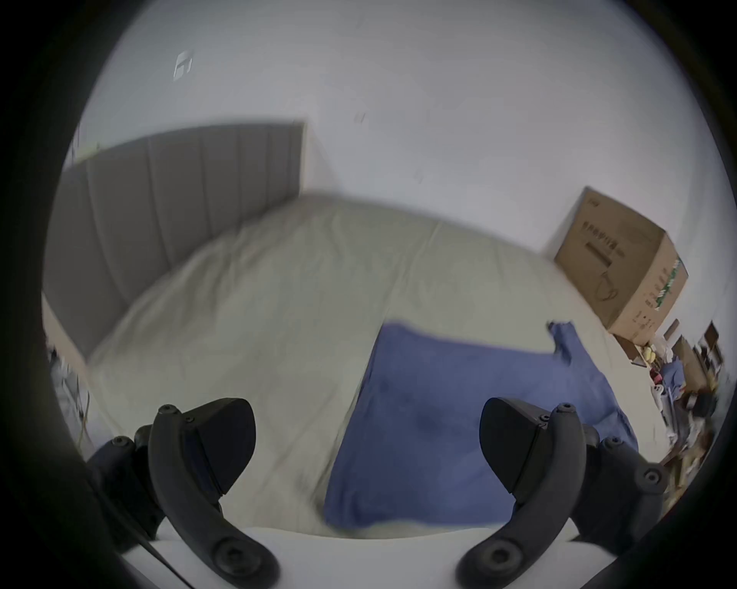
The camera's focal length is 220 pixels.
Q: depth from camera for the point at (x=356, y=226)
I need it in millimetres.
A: 752 millimetres
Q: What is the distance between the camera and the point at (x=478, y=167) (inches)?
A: 32.9 inches
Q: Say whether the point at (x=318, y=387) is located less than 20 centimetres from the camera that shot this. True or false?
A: false
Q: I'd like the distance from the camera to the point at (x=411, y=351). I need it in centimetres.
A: 36.5 centimetres
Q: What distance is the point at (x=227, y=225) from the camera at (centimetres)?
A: 57.9 centimetres
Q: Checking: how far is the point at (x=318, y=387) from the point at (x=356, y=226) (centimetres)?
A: 59.9 centimetres
